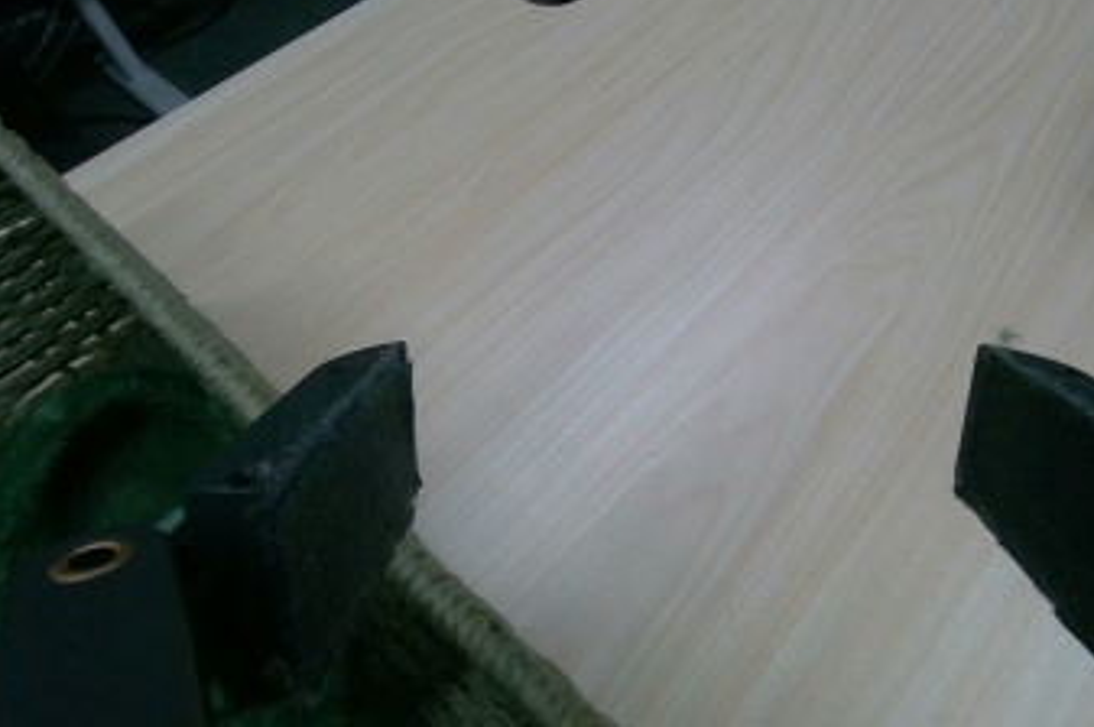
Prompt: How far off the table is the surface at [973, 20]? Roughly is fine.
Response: About 0 centimeters.

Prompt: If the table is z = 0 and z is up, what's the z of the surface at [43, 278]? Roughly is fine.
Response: About 5 centimeters.

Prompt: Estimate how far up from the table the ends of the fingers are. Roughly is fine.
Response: About 16 centimeters.

